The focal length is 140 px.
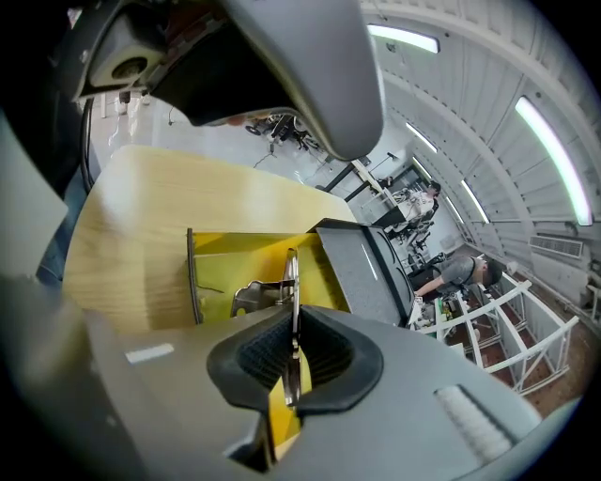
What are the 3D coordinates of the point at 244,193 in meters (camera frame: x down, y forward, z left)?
(-0.183, 0.566, 0.239)

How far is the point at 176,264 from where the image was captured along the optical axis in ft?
0.964

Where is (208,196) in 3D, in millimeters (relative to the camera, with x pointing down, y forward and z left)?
(-142, 449, 331)

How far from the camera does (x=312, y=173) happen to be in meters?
5.746

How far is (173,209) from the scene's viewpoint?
0.339m

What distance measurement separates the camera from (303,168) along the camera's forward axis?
5497 millimetres

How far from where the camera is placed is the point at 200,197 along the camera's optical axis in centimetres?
42.3

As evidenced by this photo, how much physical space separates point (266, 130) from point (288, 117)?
1689 millimetres

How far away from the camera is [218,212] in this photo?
45.1 cm

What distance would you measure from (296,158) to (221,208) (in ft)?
20.083

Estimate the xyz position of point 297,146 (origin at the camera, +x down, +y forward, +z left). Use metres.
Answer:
(-4.622, 6.563, 0.193)

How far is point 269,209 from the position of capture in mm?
624

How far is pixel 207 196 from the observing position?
1.452 ft

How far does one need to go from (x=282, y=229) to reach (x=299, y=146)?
765.9cm

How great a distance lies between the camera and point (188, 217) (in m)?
0.365

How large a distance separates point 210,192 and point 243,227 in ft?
0.605

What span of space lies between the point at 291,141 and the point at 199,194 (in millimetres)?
7654
